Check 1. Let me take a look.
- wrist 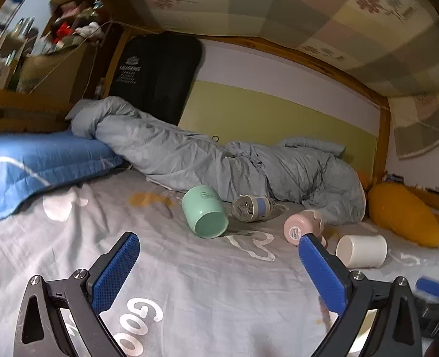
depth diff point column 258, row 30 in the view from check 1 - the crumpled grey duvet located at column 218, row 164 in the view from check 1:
12.3 cm
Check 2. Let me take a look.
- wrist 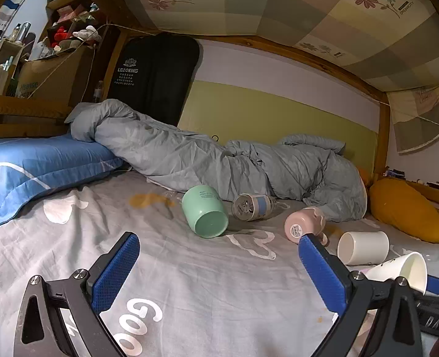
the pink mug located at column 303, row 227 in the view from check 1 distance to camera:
39.5 cm
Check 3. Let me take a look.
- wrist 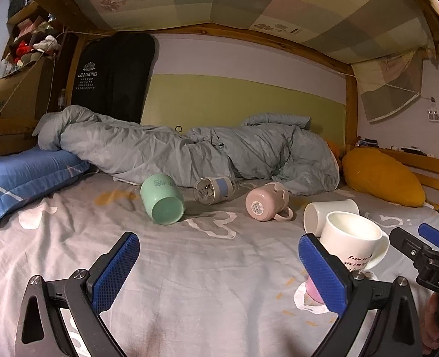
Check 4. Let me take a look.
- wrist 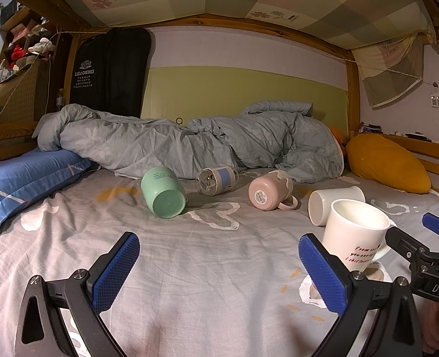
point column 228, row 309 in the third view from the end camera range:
17.8 cm
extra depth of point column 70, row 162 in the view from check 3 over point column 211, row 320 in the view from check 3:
36.0 cm
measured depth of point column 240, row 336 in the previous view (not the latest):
13.2 cm
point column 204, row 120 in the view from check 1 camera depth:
105.9 cm
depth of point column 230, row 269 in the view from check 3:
24.3 cm
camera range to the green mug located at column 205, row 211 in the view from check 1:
35.2 cm
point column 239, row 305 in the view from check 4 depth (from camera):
16.3 cm
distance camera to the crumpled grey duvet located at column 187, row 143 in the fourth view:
65.4 cm
